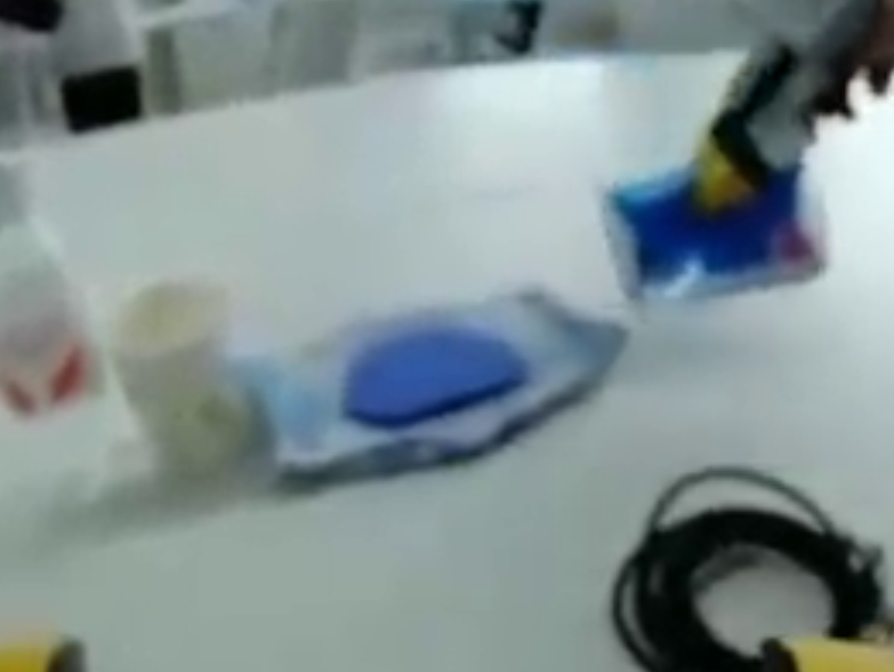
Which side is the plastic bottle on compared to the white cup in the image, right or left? left
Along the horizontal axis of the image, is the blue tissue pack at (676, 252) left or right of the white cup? right
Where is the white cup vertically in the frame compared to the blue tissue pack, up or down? down
